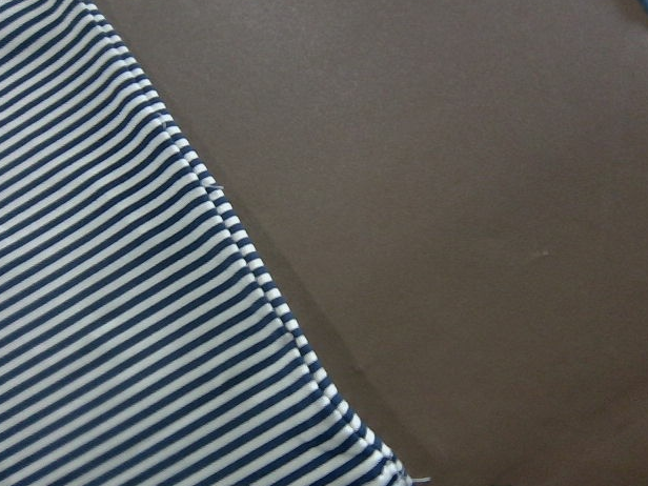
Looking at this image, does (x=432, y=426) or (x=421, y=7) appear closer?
(x=432, y=426)

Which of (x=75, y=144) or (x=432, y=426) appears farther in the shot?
(x=75, y=144)

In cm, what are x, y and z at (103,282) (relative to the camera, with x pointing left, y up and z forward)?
(8.4, -1.5, 18.7)

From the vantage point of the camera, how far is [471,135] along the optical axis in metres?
0.180

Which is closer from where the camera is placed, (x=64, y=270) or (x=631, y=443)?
(x=631, y=443)

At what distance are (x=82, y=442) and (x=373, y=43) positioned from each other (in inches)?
7.30

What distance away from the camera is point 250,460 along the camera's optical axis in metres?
0.169

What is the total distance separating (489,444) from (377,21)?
16.2cm

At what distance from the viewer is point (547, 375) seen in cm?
16.4

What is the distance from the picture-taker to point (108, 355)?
0.596 ft

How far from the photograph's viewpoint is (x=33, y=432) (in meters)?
0.180

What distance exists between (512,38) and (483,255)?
0.085 metres

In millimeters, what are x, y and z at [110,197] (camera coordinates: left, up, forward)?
(83, 18, 191)

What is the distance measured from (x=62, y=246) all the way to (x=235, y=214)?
70 mm

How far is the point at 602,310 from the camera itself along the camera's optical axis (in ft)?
0.543

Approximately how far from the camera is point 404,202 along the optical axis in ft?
0.588

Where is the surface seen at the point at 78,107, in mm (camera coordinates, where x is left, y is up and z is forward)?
(101, 56, 201)

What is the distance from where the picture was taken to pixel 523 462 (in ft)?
0.528

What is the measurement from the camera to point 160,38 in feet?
0.665

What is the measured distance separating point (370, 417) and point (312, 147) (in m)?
0.101

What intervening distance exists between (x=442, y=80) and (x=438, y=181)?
0.040m
